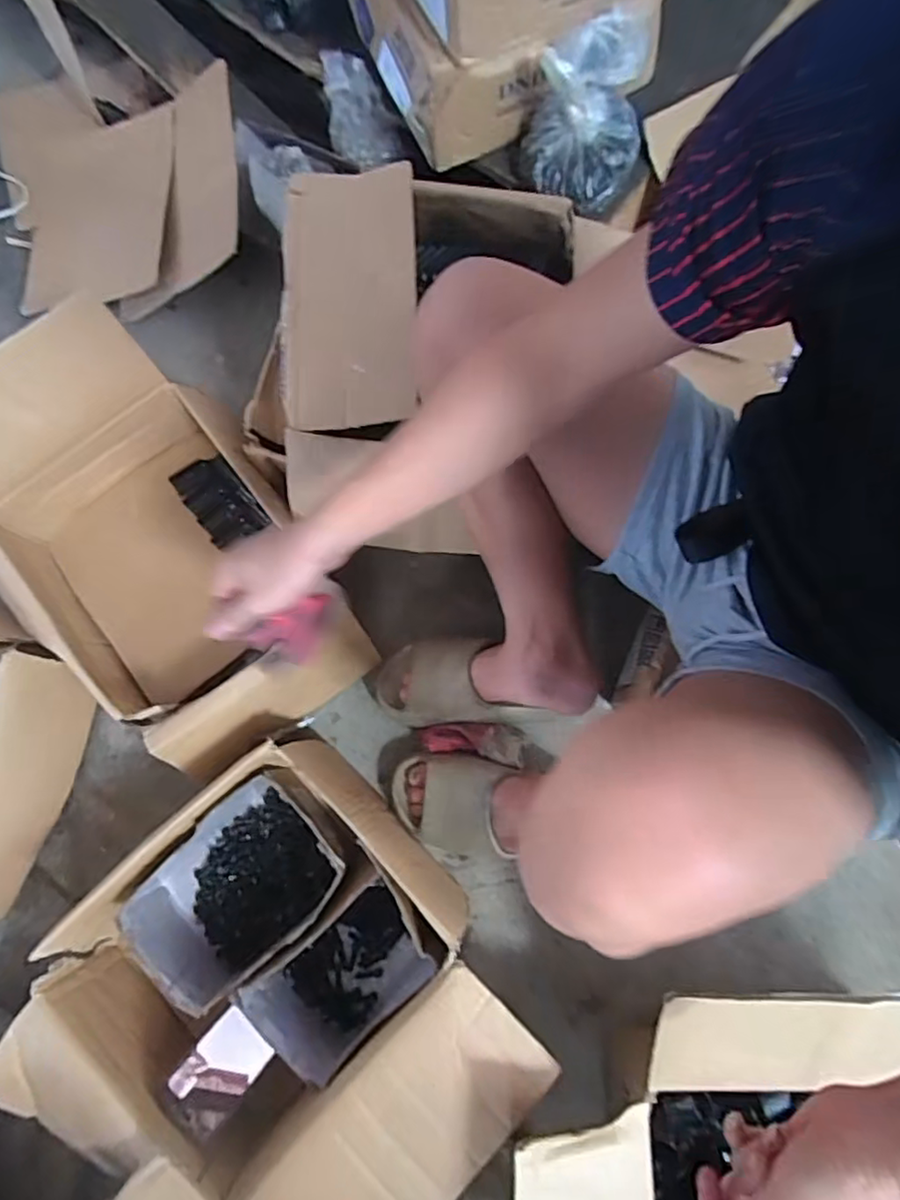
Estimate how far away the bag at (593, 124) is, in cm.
67.6
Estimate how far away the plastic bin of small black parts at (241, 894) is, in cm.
67.1
